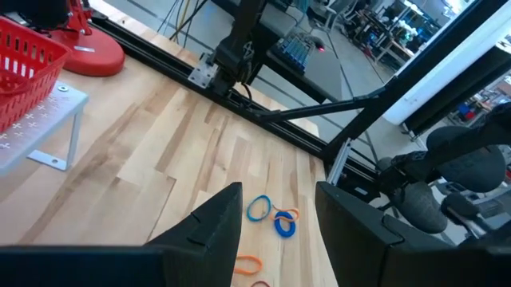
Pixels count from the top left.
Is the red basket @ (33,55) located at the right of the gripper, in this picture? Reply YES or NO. NO
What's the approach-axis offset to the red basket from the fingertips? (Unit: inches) about 6.7 inches
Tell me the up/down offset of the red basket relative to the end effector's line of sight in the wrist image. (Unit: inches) 2.1 inches up
